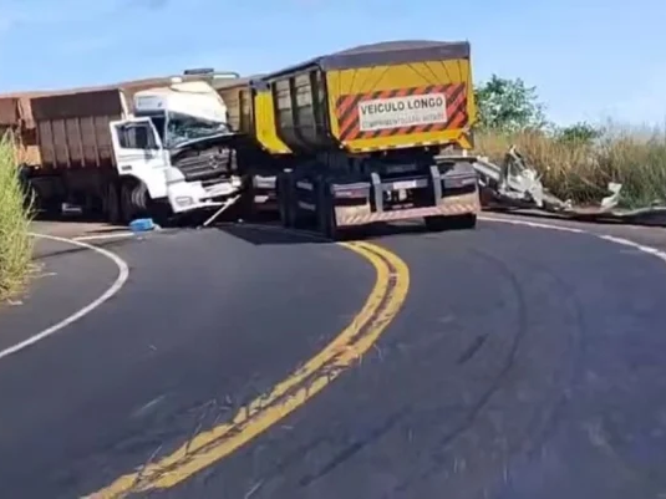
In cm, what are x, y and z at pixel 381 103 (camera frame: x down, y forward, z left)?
(-228, 2196, -76)

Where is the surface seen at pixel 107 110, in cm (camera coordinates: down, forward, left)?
(-314, 3175, 508)

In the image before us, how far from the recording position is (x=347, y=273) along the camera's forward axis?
16.5 meters

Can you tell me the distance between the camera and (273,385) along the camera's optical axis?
9248 mm

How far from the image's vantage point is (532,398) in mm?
8237

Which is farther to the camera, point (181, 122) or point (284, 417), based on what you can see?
point (181, 122)

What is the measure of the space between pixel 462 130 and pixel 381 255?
4.58m

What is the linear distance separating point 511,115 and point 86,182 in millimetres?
18001

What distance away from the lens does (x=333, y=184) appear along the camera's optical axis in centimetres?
2202

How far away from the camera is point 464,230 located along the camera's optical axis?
21.7 m

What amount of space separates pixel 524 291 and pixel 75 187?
22683 mm

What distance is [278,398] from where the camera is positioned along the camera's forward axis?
8770 millimetres

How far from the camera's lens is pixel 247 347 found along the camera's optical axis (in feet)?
36.3

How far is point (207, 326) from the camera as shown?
1271 cm

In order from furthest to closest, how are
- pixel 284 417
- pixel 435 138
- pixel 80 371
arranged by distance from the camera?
pixel 435 138
pixel 80 371
pixel 284 417

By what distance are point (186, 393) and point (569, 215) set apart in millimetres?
15428

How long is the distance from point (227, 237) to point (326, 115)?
3.87 m

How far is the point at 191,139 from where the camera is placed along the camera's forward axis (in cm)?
2966

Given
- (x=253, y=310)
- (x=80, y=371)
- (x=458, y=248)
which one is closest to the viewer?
(x=80, y=371)

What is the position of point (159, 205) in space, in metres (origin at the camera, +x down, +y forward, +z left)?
(-0.94, 30.31, 3.73)

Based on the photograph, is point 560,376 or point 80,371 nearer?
point 560,376

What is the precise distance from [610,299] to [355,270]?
4.90 m

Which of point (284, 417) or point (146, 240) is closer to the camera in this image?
point (284, 417)
